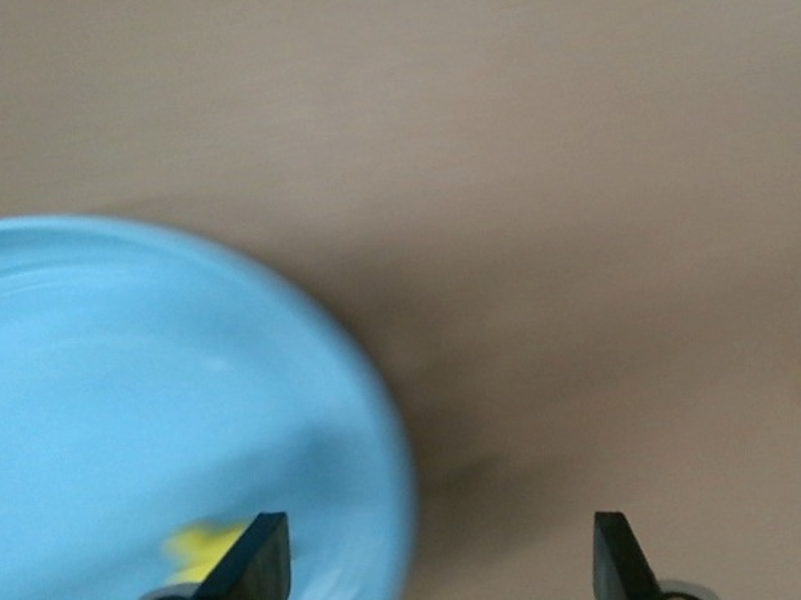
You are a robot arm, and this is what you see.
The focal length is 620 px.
Q1. Choose true or false: in the wrist camera view, the gripper is to the left of the small yellow letter located at (201,551).
[A] true
[B] false
A1. B

Q2. Does the part of the blue plate located at (61,374) lie within pixel columns 0 to width / 2?
[A] no
[B] yes
A2. B

Q3. From the camera's view, which way would the small yellow letter located at (201,551) have to be slid to move it toward the gripper, left or right?
[A] right
[B] left
A3. A

